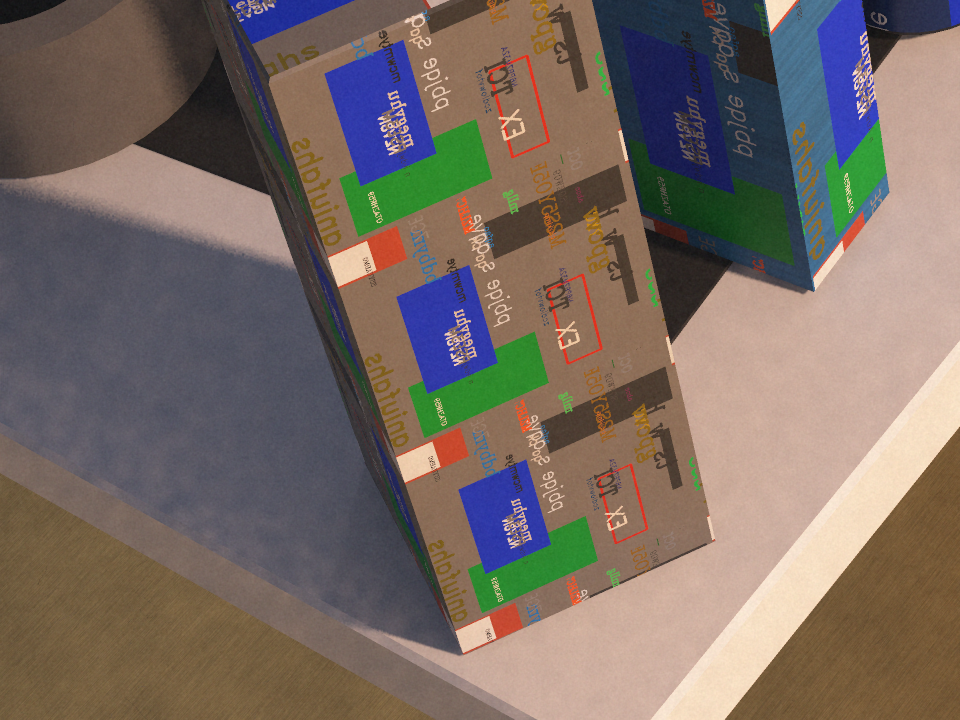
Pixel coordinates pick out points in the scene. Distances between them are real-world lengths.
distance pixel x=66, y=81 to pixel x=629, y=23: 18.5 centimeters
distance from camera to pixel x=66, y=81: 90.9 centimeters
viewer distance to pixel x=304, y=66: 64.6 centimeters
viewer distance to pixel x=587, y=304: 72.6 centimeters
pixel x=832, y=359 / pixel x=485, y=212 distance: 17.0 centimeters
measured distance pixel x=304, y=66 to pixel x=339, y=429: 21.9 centimeters
